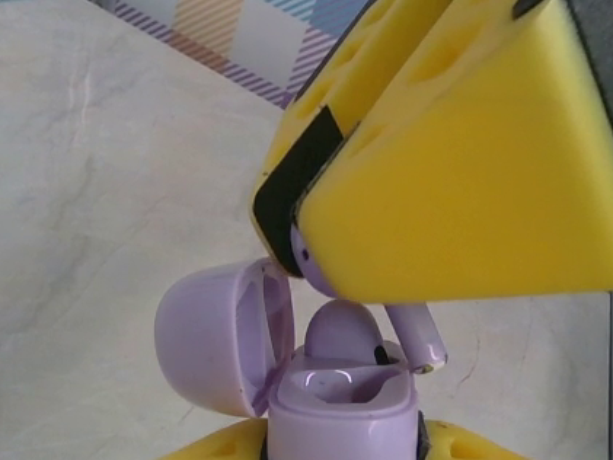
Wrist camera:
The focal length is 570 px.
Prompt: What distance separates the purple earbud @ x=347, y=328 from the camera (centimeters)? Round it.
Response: 9

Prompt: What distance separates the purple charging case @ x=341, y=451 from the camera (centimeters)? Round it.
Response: 7

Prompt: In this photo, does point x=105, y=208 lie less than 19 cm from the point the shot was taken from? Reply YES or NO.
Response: NO

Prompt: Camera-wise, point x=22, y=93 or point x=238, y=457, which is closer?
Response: point x=238, y=457

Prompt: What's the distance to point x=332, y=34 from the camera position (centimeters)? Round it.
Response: 67

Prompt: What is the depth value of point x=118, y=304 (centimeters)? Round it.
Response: 37

